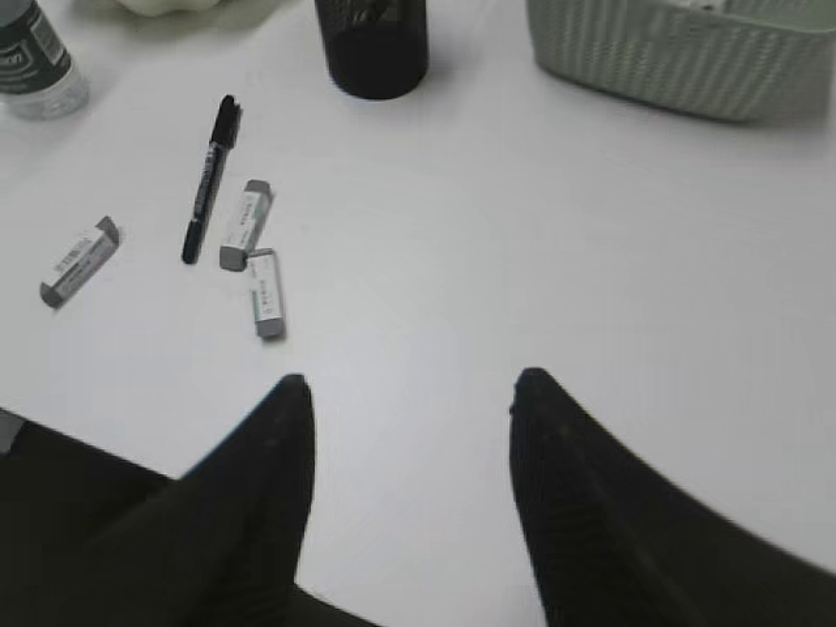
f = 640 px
Which image direction, left or right, takes a centred tool away from the erasers? right
Suppose you stand behind the camera facing the same way. Which shoulder, left or right, is the erasers farther from? right
